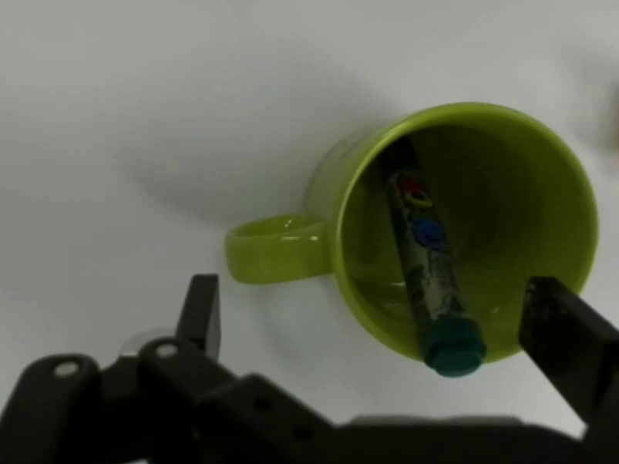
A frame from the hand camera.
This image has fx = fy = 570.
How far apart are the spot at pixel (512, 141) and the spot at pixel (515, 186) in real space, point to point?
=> Roughly 0.027 m
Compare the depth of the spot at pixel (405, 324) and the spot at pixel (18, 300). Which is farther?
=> The spot at pixel (18, 300)
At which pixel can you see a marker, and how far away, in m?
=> (427, 257), 0.192 m
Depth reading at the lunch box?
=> Not in the image
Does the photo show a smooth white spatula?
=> Nope
